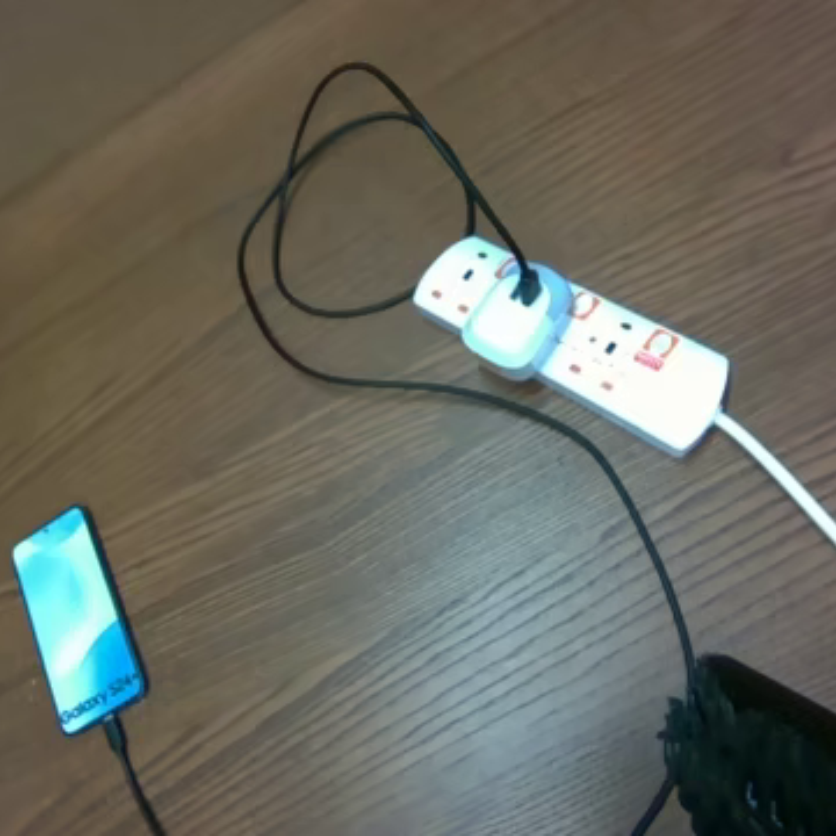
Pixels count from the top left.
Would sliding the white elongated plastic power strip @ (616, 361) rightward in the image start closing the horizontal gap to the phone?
no

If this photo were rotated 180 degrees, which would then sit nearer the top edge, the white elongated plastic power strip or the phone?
the phone

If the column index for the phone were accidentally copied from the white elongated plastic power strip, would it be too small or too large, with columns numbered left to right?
too large

